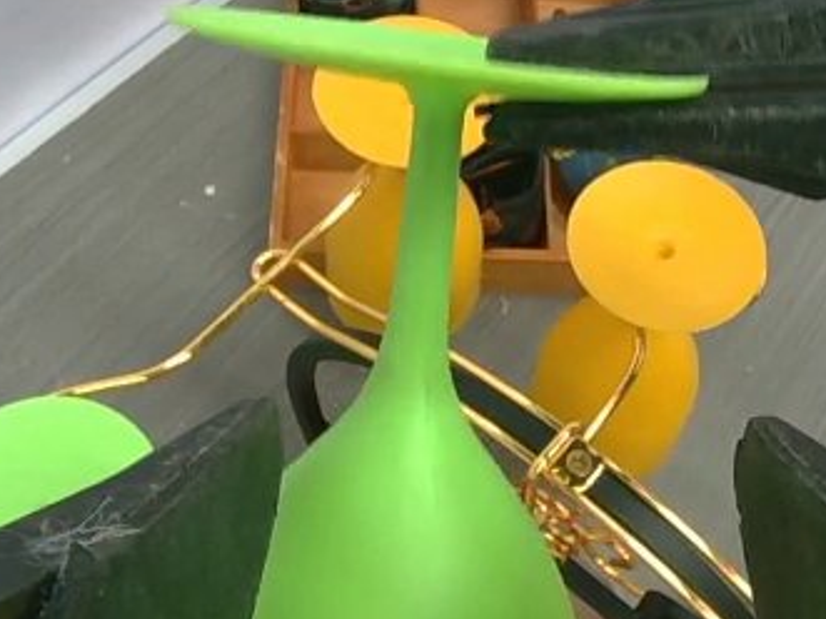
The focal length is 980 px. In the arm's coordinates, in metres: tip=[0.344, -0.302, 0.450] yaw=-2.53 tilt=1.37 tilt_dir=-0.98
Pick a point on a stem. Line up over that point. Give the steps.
Stem: pixel (415, 355)
Spot straight below the gripper: (499, 437)
Error right in the picture ≈ -0.013 m
Error up in the picture ≈ 0.007 m
Picture right, in the arm's axes = (cos(yaw), sin(yaw)) = (cos(-2.53), sin(-2.53)) = (-0.819, -0.574)
Picture up, in the arm's axes = (-sin(yaw), cos(yaw)) = (0.574, -0.819)
Move = error right × picture right + error up × picture up = -0.013 × (-0.819, -0.574) + 0.007 × (0.574, -0.819) = (0.015, 0.002) m
New position = tip + move = (0.344, -0.302) + (0.015, 0.002) = (0.359, -0.300) m
Length of the move = √(0.015² + 0.002²) = 0.015 m
Lined up already (within 0.02 m)? 0.015 < 0.02, so yes
